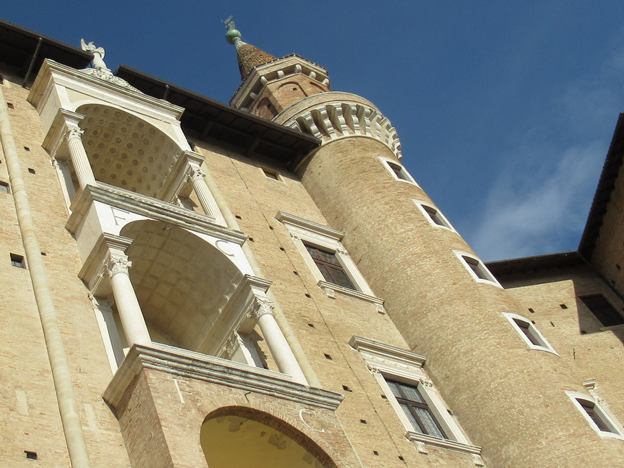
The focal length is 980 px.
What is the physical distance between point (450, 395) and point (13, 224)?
10.0 metres

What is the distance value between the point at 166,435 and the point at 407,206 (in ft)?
45.0

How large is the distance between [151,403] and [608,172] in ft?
71.6

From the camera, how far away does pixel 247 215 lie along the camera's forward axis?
2350 centimetres

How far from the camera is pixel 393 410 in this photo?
1959cm

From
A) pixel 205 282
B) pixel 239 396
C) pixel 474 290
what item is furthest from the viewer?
pixel 474 290

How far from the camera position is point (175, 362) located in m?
14.2

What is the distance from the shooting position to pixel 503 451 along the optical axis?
65.0 ft

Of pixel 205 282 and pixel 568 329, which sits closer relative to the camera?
pixel 205 282

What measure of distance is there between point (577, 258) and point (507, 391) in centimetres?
1349

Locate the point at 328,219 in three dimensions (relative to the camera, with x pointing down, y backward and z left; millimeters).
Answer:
(-392, -26581, -420)

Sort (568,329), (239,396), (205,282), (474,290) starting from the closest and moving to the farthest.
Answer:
(239,396) < (205,282) < (474,290) < (568,329)

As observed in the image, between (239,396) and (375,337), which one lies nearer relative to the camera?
(239,396)

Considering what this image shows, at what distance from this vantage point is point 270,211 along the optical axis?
24.7 metres

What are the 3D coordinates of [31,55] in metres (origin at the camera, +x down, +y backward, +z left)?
(-4.21, -22.47, 6.61)

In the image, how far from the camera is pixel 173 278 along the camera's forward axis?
62.5ft

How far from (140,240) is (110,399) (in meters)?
4.79

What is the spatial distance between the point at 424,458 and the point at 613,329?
13546 mm

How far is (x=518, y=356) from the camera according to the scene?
21.2 metres

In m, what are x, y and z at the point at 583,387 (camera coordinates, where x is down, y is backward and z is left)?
(3.13, -21.08, -5.51)

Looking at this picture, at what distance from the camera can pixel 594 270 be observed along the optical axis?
1305 inches

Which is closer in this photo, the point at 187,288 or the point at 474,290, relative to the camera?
the point at 187,288

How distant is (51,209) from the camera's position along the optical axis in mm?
17794
